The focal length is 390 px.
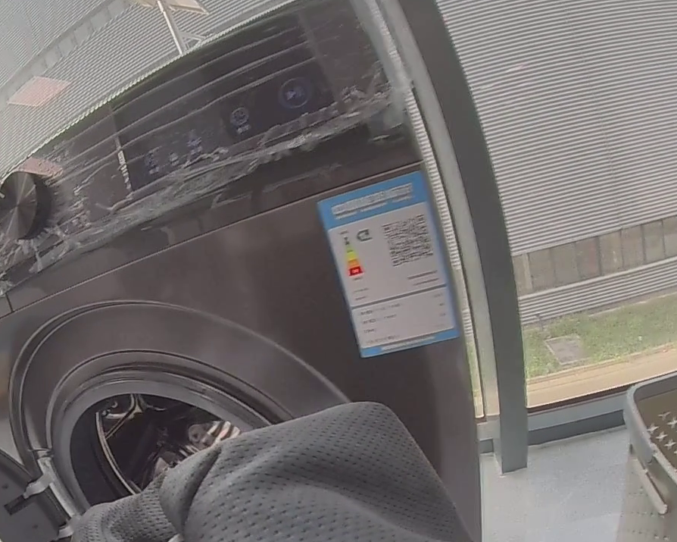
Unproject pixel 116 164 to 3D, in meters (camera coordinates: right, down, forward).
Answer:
(-0.153, -0.081, 0.249)

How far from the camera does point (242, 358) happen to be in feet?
0.95

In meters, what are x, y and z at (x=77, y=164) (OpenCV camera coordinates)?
(-0.192, -0.089, 0.254)

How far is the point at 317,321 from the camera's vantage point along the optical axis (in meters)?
0.27

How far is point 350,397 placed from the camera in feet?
0.93

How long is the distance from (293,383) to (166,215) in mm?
155

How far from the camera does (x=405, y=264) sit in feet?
0.84

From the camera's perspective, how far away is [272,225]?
10.08 inches

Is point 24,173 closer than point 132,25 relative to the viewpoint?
Yes

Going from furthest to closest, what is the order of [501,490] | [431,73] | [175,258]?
1. [501,490]
2. [431,73]
3. [175,258]

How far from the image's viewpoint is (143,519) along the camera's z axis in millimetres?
82

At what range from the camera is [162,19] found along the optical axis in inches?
33.05

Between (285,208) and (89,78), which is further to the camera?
(89,78)

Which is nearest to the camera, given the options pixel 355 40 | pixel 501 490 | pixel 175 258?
pixel 355 40

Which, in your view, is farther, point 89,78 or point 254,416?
point 89,78

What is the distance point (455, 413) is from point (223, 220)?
0.700ft

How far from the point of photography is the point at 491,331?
0.80 metres

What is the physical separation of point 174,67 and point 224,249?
0.13 m

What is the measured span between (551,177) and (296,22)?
31.28 inches

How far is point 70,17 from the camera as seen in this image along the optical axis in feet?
2.78

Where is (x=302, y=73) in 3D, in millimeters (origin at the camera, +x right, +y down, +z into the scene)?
(-16, -119, 230)

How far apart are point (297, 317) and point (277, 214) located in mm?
71

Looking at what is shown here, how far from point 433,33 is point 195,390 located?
0.72 meters
